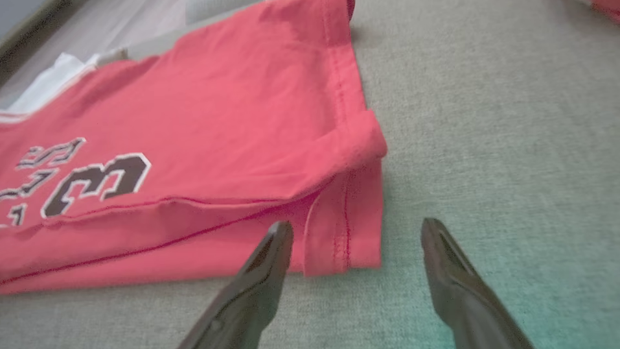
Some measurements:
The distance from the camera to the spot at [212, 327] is 2.8 inches.
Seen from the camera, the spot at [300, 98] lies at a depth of 7.7 inches.
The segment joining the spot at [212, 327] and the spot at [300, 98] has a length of 5.9 inches.
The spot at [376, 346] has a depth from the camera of 4.4 inches.
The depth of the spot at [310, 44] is 8.8 inches.
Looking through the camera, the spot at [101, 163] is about 9.3 inches away.
